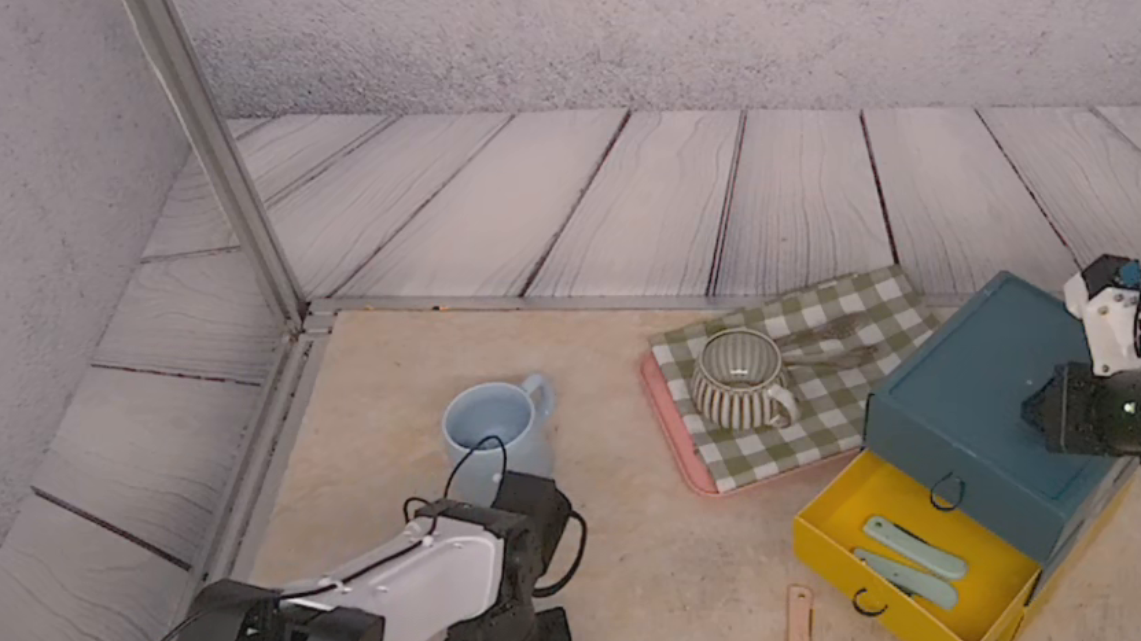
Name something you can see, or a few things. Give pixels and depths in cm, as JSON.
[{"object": "teal drawer cabinet box", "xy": [986, 457], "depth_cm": 81.2}, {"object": "green striped ceramic cup", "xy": [738, 386], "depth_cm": 106.0}]
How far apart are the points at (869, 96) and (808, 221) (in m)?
0.17
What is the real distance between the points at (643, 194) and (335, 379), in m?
0.41
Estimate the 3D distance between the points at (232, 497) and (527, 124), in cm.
51.2
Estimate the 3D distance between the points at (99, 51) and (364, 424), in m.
0.43
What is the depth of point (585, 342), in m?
1.21
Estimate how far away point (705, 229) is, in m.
1.19
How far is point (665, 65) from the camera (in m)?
1.04
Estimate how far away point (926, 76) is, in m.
1.05
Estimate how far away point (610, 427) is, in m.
1.12
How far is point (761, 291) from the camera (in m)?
1.27
